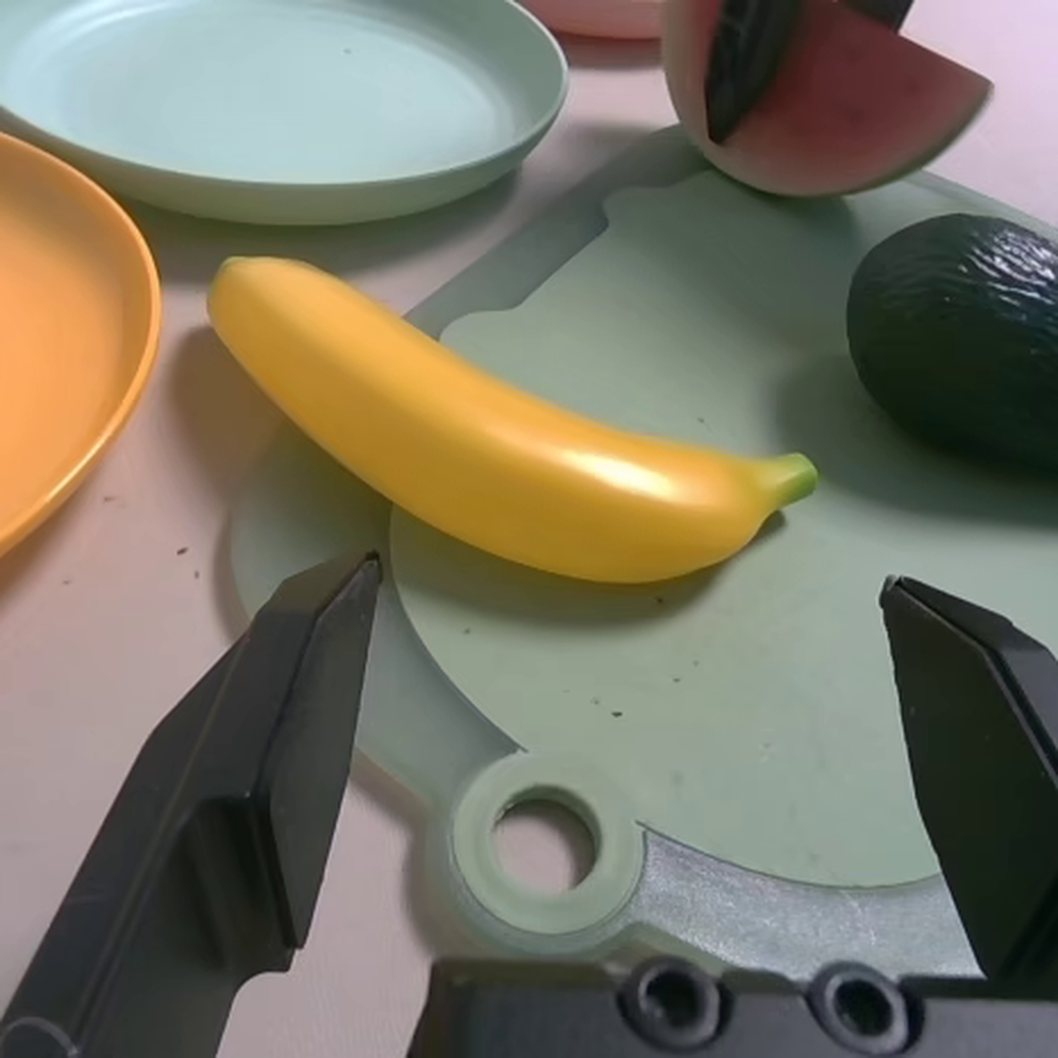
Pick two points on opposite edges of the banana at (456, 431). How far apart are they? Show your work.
Physical size: about 12.7 cm
Edge pixels: (224, 342), (747, 543)
Apparent size = sqrt((747 - 224)^2 + (543 - 342)^2) = 560 px
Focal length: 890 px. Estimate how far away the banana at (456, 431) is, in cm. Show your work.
Distance = focal length * physical size / apparent size = 890 * 12.7 / 560 = 20.2 cm
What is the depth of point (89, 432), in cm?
19.6
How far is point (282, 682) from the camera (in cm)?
9.1
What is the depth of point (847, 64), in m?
0.28
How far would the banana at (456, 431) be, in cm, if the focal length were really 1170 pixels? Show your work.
Distance = focal length * physical size / apparent size = 1170 * 12.7 / 560 = 26.5 cm
